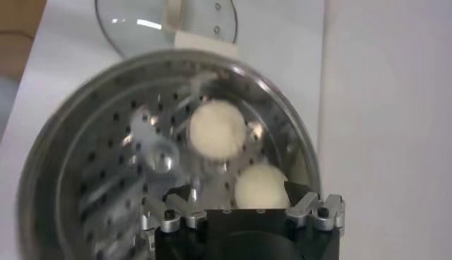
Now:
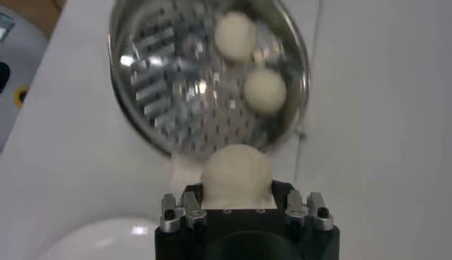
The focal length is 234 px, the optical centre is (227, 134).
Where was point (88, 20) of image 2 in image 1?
[45, 110]
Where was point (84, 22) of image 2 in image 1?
[41, 114]
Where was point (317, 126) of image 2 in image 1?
[334, 187]
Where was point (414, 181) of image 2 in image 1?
out of view
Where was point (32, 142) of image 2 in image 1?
out of view
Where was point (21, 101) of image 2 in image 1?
hidden
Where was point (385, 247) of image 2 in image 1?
out of view
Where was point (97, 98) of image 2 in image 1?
hidden
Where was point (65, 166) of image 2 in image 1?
out of view
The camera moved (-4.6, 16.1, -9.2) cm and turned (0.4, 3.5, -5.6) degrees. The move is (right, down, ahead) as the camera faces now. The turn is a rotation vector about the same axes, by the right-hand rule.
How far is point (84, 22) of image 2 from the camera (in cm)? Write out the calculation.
In image 1: (41, 114)
Lens distortion: small
With the camera's turn undone = (41, 114) rotated by (-0.4, -3.5, 5.6) degrees = (20, 95)
Disparity in y = 95 − 22 = 73 px
Pixels from centre = 95 − 134 = -39 px
Depth = (focal length × move down − pixels from centre × move ahead) ÷ disparity = (234 × 16.1 − (-39) × (-9.2)) ÷ 73 = (3767.4 − 358.8) ÷ 73 = 3408.6 ÷ 73 = 46.7 cm
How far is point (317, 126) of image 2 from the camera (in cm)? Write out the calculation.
In image 1: (334, 187)
Lens distortion: small
With the camera's turn undone = (334, 187) rotated by (-0.4, -3.5, 5.6) degrees = (312, 197)
Disparity in y = 197 − 126 = 71 px
Pixels from centre = 197 − 134 = 63 px
Depth = (focal length × move down − pixels from centre × move ahead) ÷ disparity = (234 × 16.1 − 63 × (-9.2)) ÷ 71 = (3767.4 − (-579.6)) ÷ 71 = 4347 ÷ 71 = 61.2 cm
